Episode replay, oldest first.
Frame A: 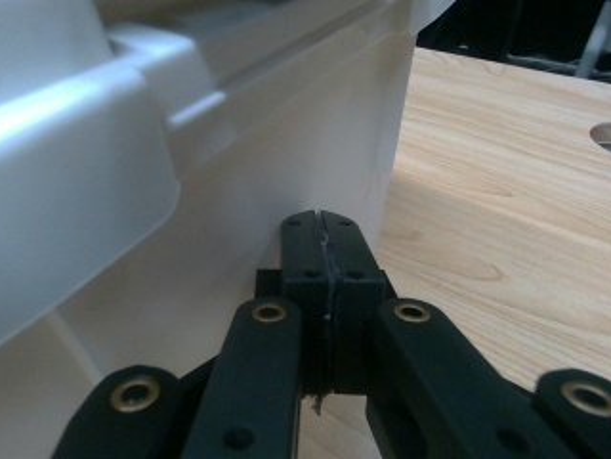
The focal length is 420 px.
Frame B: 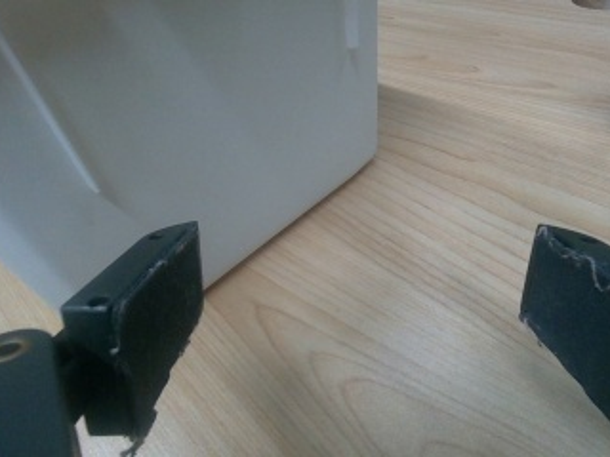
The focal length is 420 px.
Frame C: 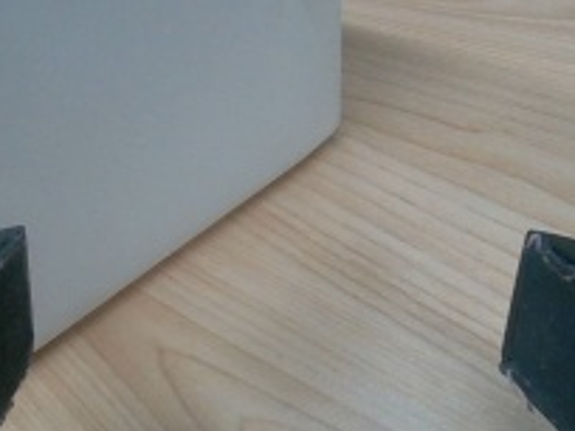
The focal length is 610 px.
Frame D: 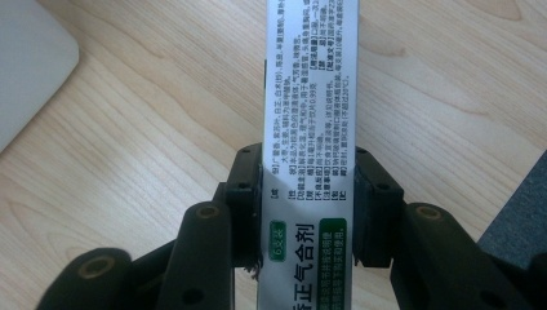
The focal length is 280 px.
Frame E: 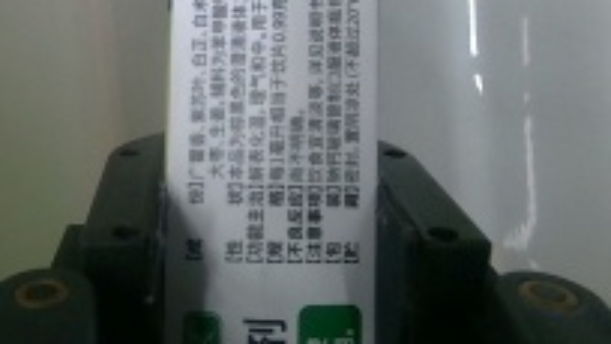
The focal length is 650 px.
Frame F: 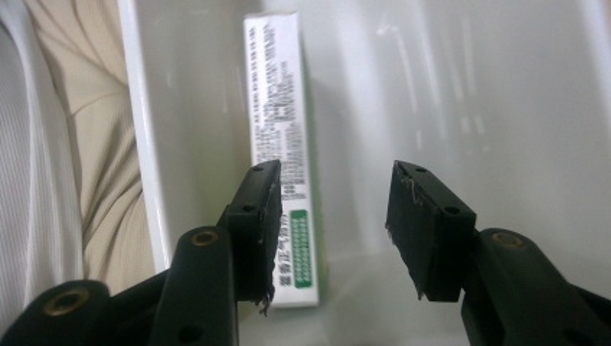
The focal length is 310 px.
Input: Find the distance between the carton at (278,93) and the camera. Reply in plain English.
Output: Roughly 15 cm from the viewpoint.
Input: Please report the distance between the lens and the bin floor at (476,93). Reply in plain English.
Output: Roughly 24 cm.
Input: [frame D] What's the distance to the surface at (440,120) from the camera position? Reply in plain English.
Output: Depth: 18 cm.
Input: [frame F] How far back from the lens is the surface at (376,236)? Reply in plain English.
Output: It's 24 cm away.
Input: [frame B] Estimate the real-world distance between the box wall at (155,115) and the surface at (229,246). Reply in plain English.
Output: 6 cm or so.
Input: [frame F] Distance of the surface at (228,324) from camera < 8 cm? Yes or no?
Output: yes
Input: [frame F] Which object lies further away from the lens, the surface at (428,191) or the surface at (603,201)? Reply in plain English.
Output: Looks like the surface at (603,201).
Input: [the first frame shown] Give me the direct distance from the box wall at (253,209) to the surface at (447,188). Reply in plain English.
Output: Roughly 19 cm in a straight line.
